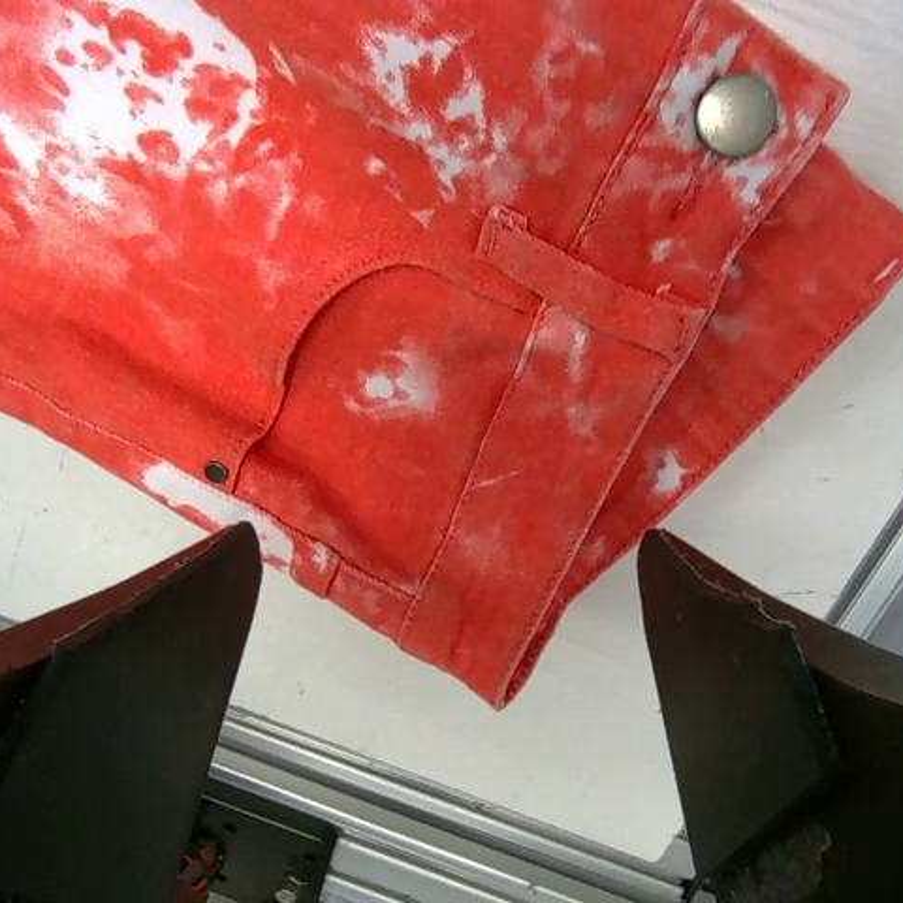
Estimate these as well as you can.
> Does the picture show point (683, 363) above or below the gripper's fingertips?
above
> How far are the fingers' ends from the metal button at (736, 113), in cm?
11.5 cm
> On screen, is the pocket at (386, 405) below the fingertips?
no
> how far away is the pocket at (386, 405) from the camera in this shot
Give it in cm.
22.4 cm
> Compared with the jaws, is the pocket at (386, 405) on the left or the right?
left
